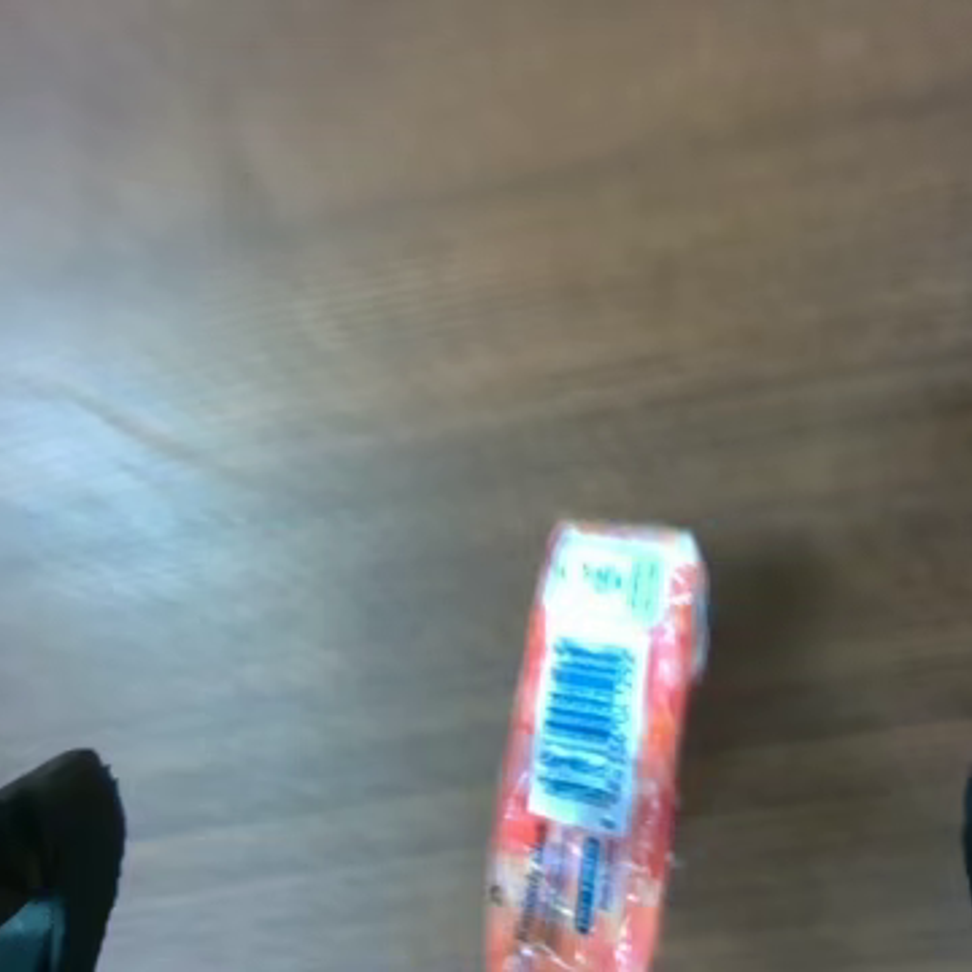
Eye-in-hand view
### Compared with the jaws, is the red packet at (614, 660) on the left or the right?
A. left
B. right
B

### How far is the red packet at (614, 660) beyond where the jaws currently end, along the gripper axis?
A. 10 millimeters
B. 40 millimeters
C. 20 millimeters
B

